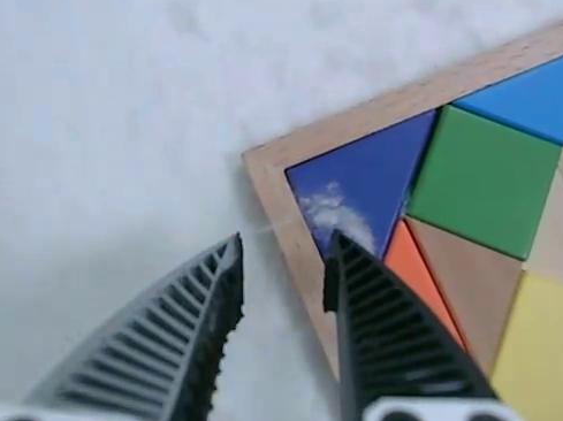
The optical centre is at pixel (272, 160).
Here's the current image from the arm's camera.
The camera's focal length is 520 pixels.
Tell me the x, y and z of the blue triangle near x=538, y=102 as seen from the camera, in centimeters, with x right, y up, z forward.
(7.7, 1.7, 15.2)
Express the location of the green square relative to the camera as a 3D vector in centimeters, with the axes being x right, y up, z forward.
(5.9, -0.7, 14.7)
